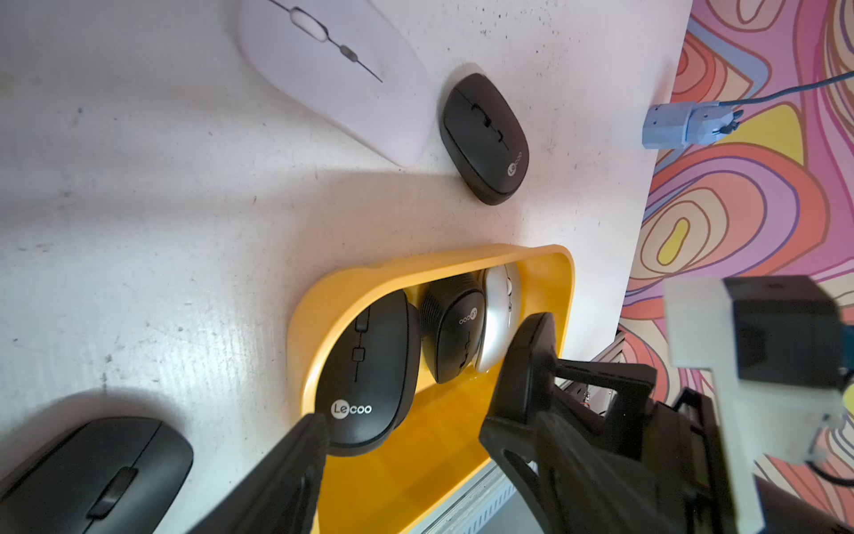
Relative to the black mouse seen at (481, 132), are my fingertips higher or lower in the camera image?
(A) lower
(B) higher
A
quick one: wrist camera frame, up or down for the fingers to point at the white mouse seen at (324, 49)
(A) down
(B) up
B
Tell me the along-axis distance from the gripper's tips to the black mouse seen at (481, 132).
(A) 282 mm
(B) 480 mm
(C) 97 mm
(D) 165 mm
D
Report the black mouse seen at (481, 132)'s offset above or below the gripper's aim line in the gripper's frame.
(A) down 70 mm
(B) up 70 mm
B
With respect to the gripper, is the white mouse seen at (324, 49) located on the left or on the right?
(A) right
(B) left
B
